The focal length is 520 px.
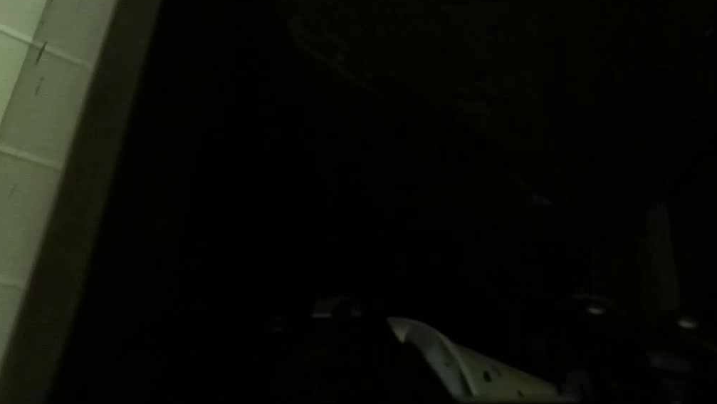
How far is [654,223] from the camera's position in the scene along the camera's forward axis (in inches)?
10.32

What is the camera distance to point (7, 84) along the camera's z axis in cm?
35.6

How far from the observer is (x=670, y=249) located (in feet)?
0.829

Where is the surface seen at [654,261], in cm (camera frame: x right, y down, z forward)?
(14.5, 2.9, 25.6)

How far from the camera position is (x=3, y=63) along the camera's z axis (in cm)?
35.7

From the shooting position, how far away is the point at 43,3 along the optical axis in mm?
384

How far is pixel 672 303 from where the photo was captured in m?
0.244

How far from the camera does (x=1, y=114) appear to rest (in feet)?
1.145

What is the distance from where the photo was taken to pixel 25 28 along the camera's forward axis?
1.223ft

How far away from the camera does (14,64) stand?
0.362 metres
